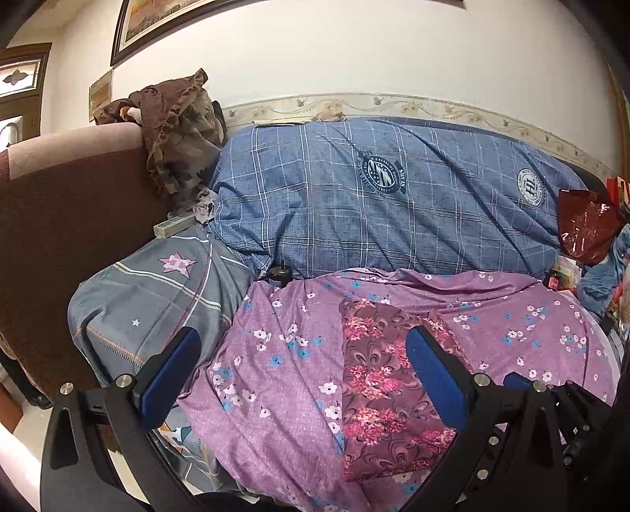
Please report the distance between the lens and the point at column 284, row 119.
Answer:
~84.4 cm
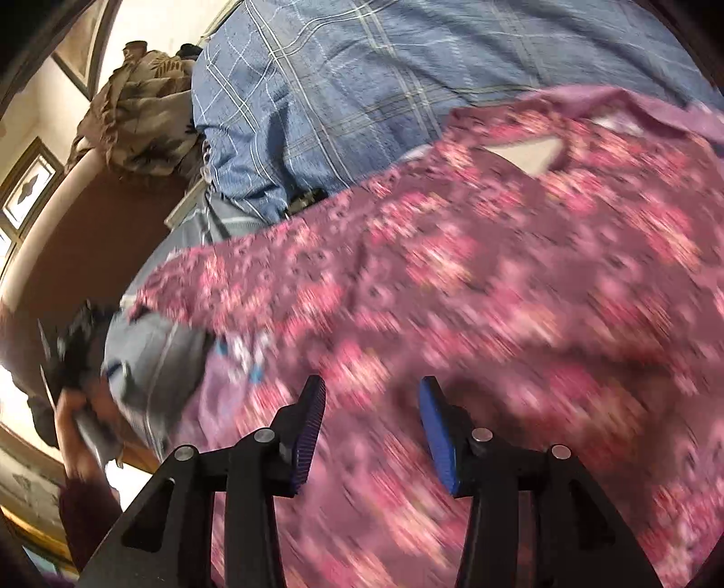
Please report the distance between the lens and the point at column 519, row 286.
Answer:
~13.9 cm
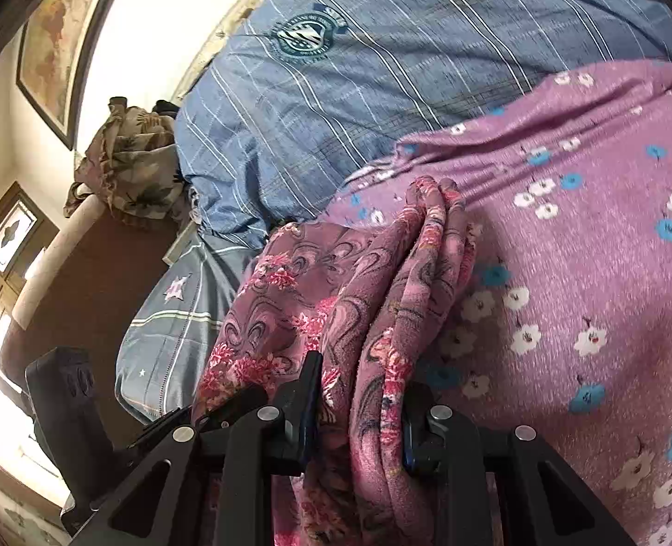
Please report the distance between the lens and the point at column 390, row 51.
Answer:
~31.5 cm
